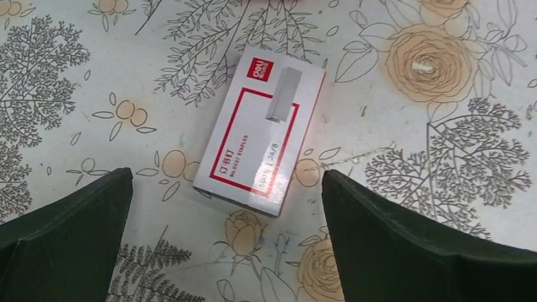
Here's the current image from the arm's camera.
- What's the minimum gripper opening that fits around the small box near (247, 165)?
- 3.8cm.
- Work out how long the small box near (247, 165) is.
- 6.7cm.
